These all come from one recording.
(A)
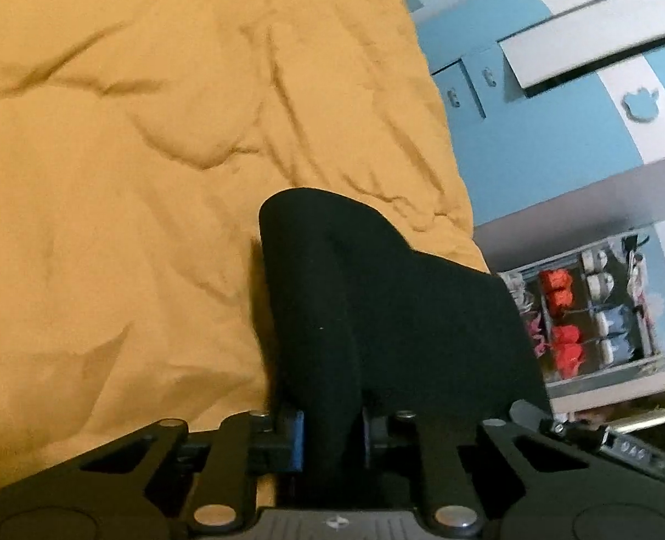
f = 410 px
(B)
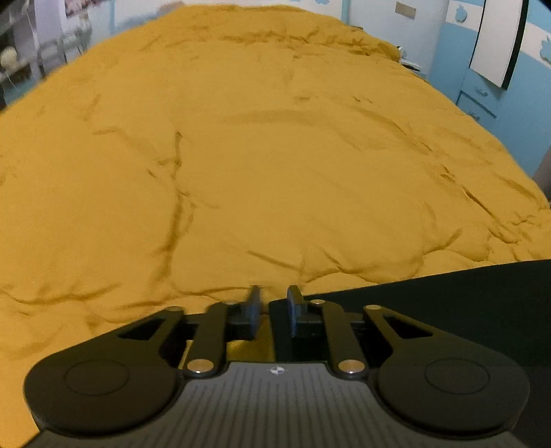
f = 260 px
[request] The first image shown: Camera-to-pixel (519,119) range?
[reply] 1164 millimeters.
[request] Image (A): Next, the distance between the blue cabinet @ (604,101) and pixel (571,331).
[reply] approx 747 millimeters
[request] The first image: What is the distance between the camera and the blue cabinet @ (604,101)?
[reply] 973 millimeters or so.
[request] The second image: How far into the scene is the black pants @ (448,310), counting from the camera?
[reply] I'd say 135 millimeters.
